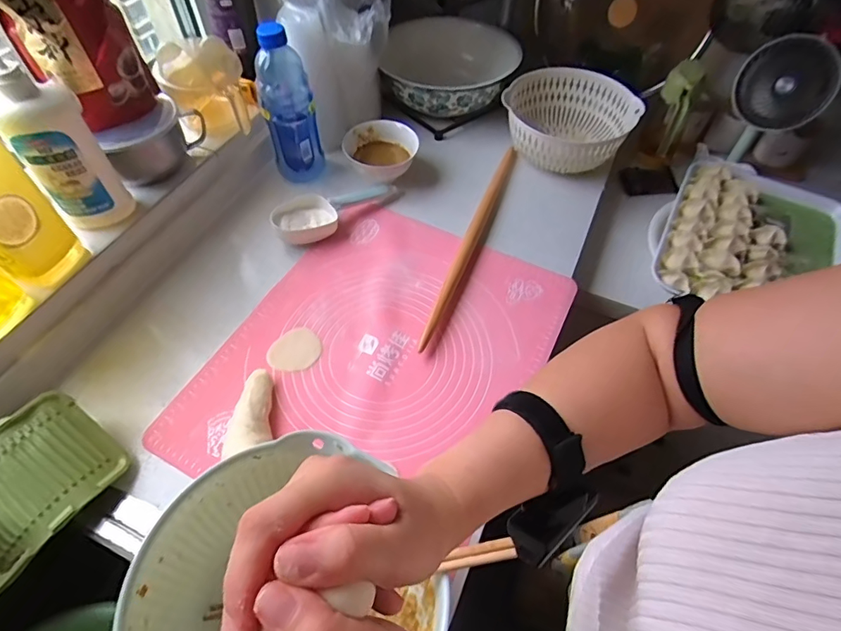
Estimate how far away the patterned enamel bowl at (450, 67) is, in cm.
96.3
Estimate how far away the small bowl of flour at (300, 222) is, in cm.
76.6
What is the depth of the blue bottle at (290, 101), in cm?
77.4
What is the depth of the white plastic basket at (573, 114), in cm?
88.5
